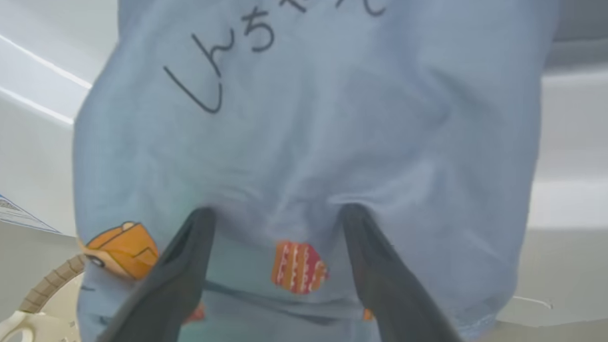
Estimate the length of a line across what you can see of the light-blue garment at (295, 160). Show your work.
Physical size ≈ 12.2 cm
Edge pixels: (74, 160), (535, 160)
Size in the image = 535 - 74 = 461 px
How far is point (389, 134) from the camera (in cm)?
7.9
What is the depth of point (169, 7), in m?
0.07
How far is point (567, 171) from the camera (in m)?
0.13
